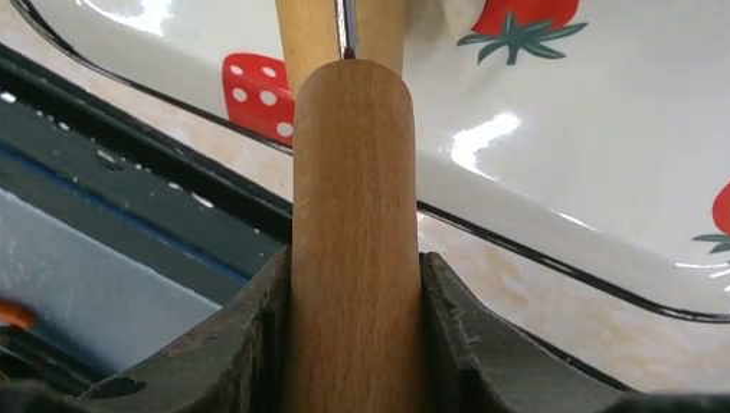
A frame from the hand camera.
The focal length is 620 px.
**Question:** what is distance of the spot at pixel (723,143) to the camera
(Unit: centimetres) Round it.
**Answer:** 21 centimetres

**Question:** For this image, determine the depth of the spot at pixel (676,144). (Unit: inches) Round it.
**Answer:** 9 inches

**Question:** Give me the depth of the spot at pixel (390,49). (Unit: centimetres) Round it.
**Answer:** 19 centimetres

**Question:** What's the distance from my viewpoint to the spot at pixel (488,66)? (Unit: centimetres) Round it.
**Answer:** 22 centimetres

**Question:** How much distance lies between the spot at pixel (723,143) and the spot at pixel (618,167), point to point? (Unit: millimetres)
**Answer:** 38 millimetres

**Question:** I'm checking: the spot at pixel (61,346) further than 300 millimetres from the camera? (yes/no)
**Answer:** Yes

